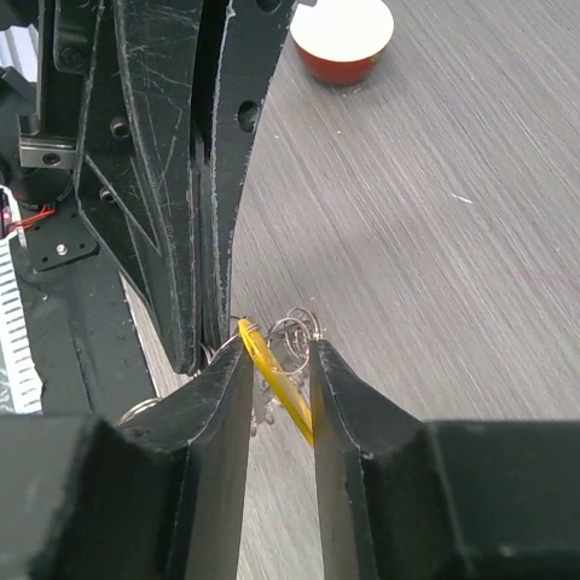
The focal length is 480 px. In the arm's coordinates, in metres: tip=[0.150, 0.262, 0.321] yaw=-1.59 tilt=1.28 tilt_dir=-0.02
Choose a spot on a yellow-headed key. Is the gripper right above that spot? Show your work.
Yellow-headed key: pixel (285, 389)
Where the gripper would land: (289, 441)
Error right in the picture ≈ 0.001 m
Error up in the picture ≈ -0.013 m (measured in the arm's xy plane; from this camera angle, the point appears above the landing spot)
Picture right, in the arm's axes = (cos(yaw), sin(yaw)) = (cos(-1.59), sin(-1.59)) = (-0.019, -1.000)
Picture up, in the arm's axes = (-sin(yaw), cos(yaw)) = (1.000, -0.019)
Move = error right × picture right + error up × picture up = 0.001 × (-0.019, -1.000) + (-0.013) × (1.000, -0.019) = (-0.013, -0.001) m
Goal = tip + move = (0.150, 0.262) + (-0.013, -0.001) = (0.137, 0.261) m
Distance to move = √((-0.013)² + (-0.001)²) = 0.013 m
Lined up (within 0.02 m)? 0.013 < 0.02, so yes
